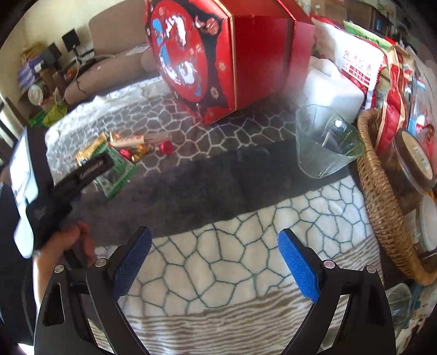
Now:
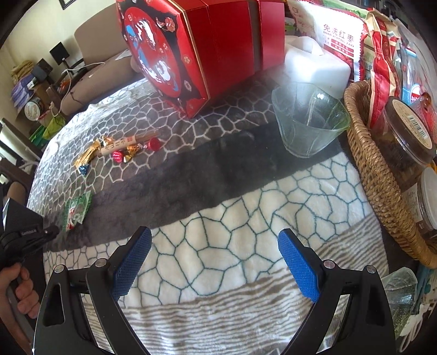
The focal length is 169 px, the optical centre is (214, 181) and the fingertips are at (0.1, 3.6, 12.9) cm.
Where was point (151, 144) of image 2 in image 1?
[164, 147]
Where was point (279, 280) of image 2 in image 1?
[288, 293]
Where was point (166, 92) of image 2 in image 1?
[184, 95]
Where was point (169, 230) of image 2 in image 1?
[180, 240]
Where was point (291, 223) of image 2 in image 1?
[302, 240]
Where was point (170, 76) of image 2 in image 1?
[194, 80]
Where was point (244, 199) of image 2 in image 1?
[259, 214]
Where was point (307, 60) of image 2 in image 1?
[328, 84]
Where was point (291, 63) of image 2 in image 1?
[311, 84]
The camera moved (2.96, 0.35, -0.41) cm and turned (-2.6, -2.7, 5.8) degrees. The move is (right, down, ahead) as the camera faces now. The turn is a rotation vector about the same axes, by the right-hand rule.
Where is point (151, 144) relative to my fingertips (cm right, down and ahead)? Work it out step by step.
Match in image 1: (164, 147)
Lens distortion: too large to triangulate
Estimated depth ≈ 24.3 cm
Right of the camera ≈ -9.7 cm
Down from the camera ≈ -5.6 cm
From the fingertips = (right, down, depth) - fingertips = (-9.7, -5.6, 24.3) - (0.1, 3.6, 12.9) = (-9.8, -9.2, 11.4) cm
Between the fingers? no
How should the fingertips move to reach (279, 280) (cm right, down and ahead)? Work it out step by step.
Match in image 1: (288, 293)
Lens distortion: too large to triangulate
Estimated depth ≈ 14.2 cm
Right of the camera ≈ 6.7 cm
Down from the camera ≈ 10.2 cm
From the fingertips = (right, down, depth) - fingertips = (6.7, 10.2, 14.2) - (0.1, 3.6, 12.9) = (6.6, 6.6, 1.3) cm
Between the fingers? no
